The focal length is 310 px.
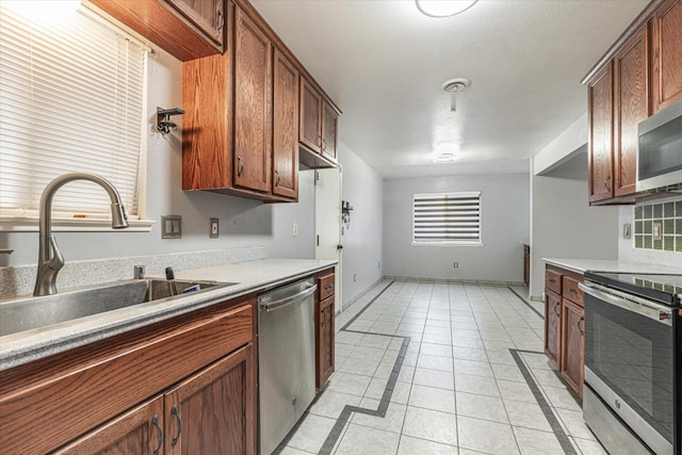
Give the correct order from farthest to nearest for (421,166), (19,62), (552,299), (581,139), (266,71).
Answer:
(421,166), (581,139), (552,299), (266,71), (19,62)

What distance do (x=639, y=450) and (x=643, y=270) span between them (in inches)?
44.3

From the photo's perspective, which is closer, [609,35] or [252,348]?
[252,348]

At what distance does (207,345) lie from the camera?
42.4 inches

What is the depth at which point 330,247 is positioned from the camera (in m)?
3.78

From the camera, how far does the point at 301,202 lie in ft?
10.1

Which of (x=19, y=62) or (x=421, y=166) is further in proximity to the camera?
(x=421, y=166)

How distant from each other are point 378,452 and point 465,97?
8.82ft

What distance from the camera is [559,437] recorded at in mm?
1683

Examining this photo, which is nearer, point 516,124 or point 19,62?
point 19,62

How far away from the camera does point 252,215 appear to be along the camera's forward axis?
230 centimetres

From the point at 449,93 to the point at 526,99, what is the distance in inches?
29.6

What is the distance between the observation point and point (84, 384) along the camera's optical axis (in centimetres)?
72

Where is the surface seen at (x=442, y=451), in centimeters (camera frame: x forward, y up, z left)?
(158, -114, -52)

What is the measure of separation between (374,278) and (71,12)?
5521 millimetres

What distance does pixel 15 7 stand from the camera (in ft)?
3.52

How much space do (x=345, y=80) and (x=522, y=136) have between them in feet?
8.63

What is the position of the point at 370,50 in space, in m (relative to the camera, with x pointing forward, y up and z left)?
(2.01, 1.14, -0.19)

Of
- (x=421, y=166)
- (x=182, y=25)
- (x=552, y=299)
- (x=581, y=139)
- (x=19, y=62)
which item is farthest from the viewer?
(x=421, y=166)

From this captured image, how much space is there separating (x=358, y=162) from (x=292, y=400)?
3.90 m

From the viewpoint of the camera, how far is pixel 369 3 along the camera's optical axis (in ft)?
5.24

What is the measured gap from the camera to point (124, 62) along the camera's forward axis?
142 cm

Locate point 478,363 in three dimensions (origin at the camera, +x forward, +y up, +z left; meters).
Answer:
(2.59, -1.14, -1.15)
